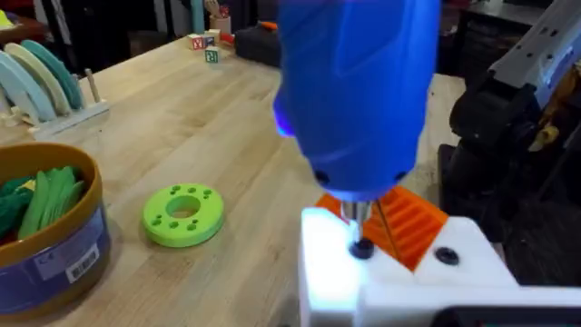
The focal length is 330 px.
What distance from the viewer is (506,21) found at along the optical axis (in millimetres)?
1433

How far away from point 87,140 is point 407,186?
0.47 metres

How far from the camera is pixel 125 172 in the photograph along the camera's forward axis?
0.44m

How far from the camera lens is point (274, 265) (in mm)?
340

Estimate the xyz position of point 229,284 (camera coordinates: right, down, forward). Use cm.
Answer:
(-5.7, 11.3, 31.8)

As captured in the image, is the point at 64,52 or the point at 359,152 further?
the point at 64,52

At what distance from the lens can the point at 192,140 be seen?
1.703ft

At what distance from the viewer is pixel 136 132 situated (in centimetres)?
52.6

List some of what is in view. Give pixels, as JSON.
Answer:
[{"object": "screw", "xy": [360, 247]}]

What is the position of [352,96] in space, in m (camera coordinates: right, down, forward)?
(0.017, -0.019, 0.087)

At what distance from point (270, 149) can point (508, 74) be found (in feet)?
1.05

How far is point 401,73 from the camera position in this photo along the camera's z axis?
0.275ft

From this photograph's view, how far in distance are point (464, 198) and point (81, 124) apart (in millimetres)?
582

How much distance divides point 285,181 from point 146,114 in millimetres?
289

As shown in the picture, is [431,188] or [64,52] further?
[64,52]

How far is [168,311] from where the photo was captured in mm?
292

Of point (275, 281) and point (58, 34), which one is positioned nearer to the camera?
point (275, 281)

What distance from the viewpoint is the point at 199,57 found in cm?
82.5
